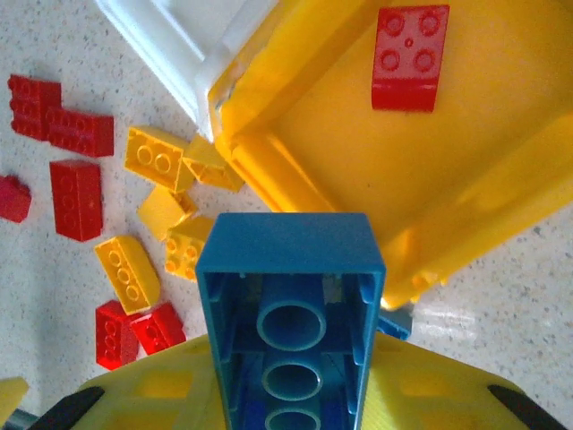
straight-line distance the small glossy blue plastic brick at pixel (x=288, y=268) to the surface at (x=438, y=39) (inches)	6.1
the surface at (x=374, y=161) to the surface at (x=131, y=385) dist (inches)	6.9
distance from camera to the surface at (x=374, y=161) (inches)	8.1
greater camera distance (the surface at (x=438, y=39), the small glossy blue plastic brick at pixel (x=288, y=268))	surface at (x=438, y=39)
d(the surface at (x=462, y=163), the surface at (x=171, y=112)) (inches)	7.7
